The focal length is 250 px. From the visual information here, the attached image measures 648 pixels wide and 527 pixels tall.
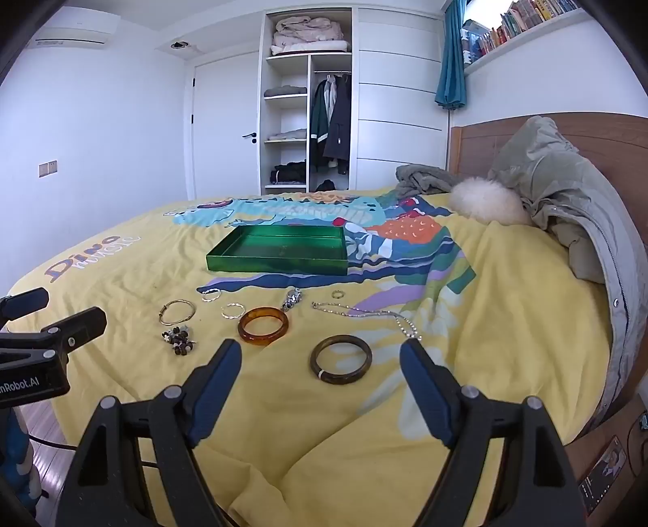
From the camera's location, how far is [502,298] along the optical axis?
0.269 meters

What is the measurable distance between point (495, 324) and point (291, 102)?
7.052 feet

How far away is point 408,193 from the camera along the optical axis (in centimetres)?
100.1

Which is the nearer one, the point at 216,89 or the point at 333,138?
the point at 333,138

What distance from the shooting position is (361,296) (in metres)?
0.423

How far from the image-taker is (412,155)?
1.589 metres

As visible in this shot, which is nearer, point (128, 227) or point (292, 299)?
point (292, 299)

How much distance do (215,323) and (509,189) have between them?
0.694m

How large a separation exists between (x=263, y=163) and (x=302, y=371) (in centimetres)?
187.9

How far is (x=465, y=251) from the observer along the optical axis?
0.421m

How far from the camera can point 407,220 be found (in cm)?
74.5

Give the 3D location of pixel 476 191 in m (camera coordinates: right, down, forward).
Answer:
(0.413, -0.215, 0.541)

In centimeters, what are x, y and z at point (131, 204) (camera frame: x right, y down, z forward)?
(-173.1, -62.7, 173.2)

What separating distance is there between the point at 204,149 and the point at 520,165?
2.801 metres

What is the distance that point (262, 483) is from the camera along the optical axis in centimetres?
15.1

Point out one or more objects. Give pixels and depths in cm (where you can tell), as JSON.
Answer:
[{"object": "thin gold bangle", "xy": [177, 311]}, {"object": "amber bangle", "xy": [263, 325]}, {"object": "grey jacket", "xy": [567, 203]}, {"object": "empty green tray", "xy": [280, 266], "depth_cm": 49.2}, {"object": "beaded bracelet", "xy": [179, 339]}, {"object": "white fluffy cushion", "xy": [484, 201], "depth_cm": 50.8}]

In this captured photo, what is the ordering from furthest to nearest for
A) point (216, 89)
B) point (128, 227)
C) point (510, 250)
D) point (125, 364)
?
point (216, 89)
point (128, 227)
point (510, 250)
point (125, 364)

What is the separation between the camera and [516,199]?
429mm
